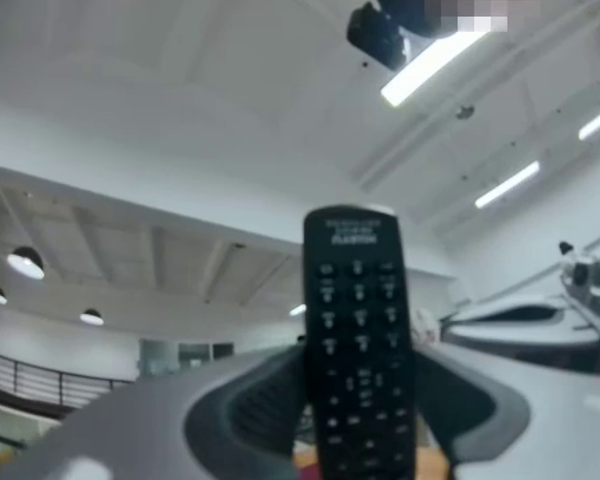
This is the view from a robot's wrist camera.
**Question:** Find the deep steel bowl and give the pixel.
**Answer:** I can't see the deep steel bowl here.

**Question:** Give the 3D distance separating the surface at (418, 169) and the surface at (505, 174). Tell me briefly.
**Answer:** They're about 1.88 metres apart.

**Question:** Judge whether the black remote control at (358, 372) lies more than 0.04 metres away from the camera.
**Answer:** yes

